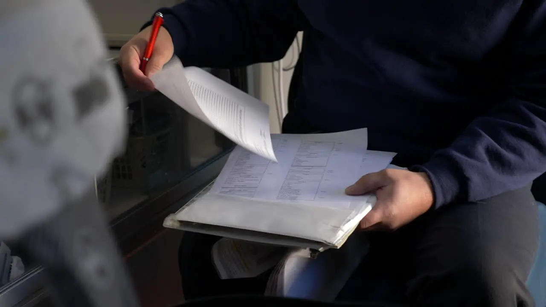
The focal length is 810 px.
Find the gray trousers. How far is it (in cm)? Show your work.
Pixel: (417, 258)
Edge pixels: (182, 280), (537, 244)
Span in pixels = √((537 − 182)² + (280 − 244)²) = 357 px
Real span ≈ 47.6 cm
Depth = focal length × real span / span in pixels = 810 × 47.6 / 357 = 108.0 cm
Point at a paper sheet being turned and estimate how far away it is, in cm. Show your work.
Pixel: (218, 106)
Edge pixels: (161, 70), (276, 159)
Span in pixels = √((276 − 161)² + (159 − 70)²) = 145 px
Real span ≈ 21.3 cm
Depth = focal length × real span / span in pixels = 810 × 21.3 / 145 = 119.0 cm
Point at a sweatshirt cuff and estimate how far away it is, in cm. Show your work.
Pixel: (441, 180)
Edge pixels: (431, 159), (452, 201)
Span in pixels = √((452 − 431)² + (201 − 159)²) = 47 px
Real span ≈ 6.4 cm
Depth = focal length × real span / span in pixels = 810 × 6.4 / 47 = 110.3 cm
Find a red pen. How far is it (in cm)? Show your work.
Pixel: (152, 40)
Edge pixels: (142, 73), (160, 13)
Span in pixels = √((160 − 142)² + (73 − 13)²) = 63 px
Real span ≈ 9.5 cm
Depth = focal length × real span / span in pixels = 810 × 9.5 / 63 = 122.1 cm
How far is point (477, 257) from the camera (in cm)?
101.8
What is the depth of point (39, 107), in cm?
63.3
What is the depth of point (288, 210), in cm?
106.8
